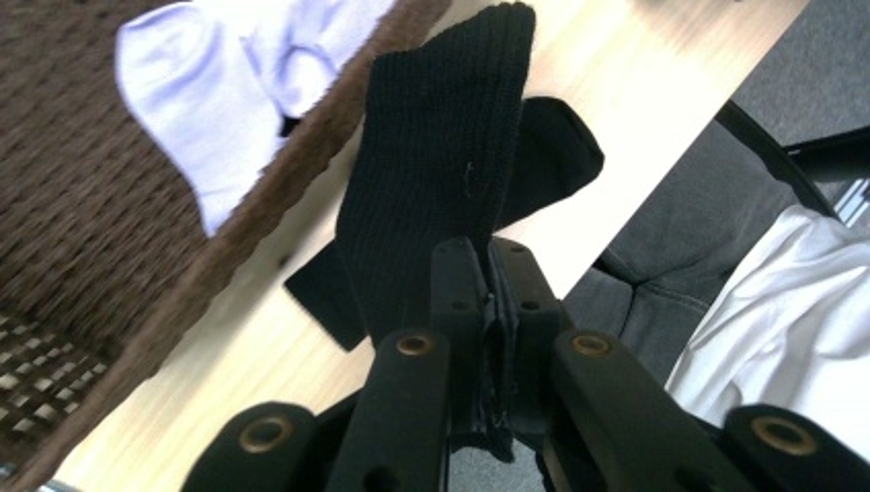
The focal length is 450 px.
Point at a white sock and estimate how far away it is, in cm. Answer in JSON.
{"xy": [198, 101], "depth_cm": 27.7}
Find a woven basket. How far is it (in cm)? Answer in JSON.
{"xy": [115, 271], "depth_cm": 29.2}
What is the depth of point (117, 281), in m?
0.29
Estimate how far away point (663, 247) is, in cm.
47.2
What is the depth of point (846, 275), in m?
0.42
